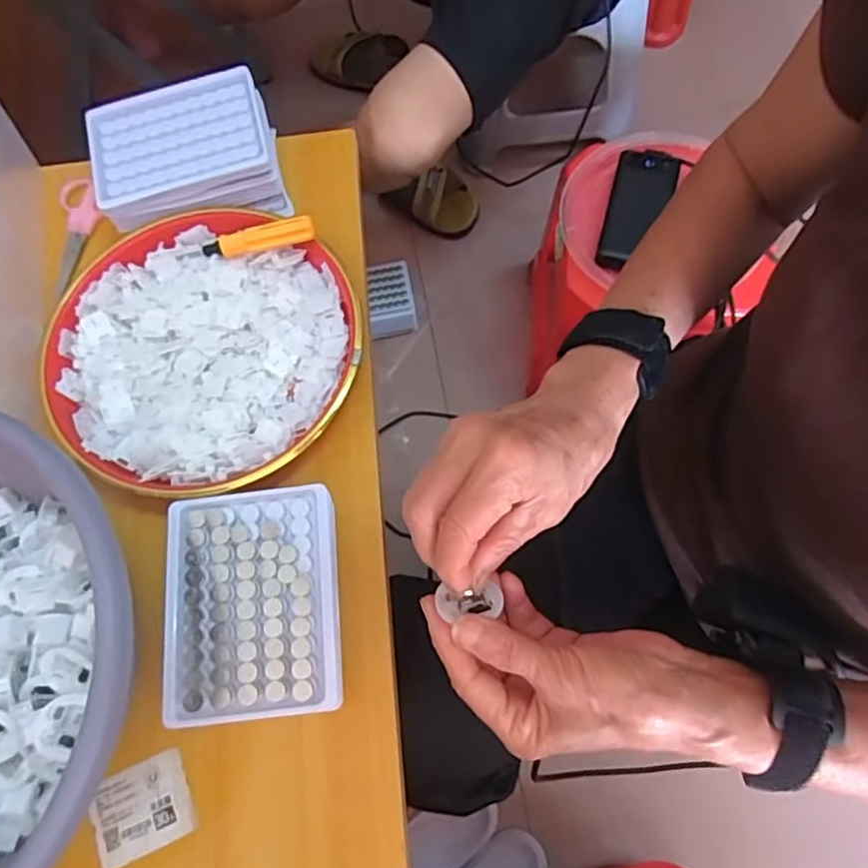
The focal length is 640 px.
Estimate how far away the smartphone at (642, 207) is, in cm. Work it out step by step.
Edge pixels: (651, 149), (618, 271)
Actual size across the view: about 15.0 cm
Size in the image = sqrt((651 - 618)^2 + (271 - 149)^2) = 126 px
Distance from the camera = focal length * actual size / size in the image = 640 * 15.0 / 126 = 76.2 cm
